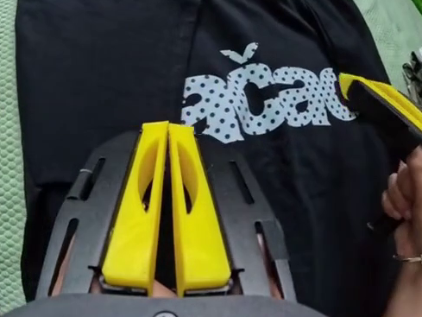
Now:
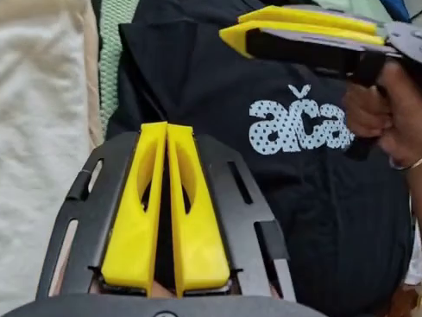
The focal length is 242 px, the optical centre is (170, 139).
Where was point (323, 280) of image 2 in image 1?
hidden
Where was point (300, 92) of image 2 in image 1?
[243, 56]
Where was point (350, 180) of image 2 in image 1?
[331, 168]
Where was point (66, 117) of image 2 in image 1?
out of view
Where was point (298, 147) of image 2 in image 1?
[240, 134]
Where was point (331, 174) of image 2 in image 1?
[299, 164]
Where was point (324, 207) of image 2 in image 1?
[288, 214]
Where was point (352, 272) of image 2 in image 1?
[340, 290]
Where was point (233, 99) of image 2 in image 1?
[126, 88]
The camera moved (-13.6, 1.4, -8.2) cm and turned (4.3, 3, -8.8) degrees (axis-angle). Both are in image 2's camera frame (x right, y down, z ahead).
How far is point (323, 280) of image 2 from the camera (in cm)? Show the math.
Same point in image 1: hidden, so can't triangulate
Estimated depth ≈ 28.5 cm
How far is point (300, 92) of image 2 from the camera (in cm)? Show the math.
Same point in image 1: (243, 56)
Lens distortion: too large to triangulate
Estimated depth ≈ 37.1 cm
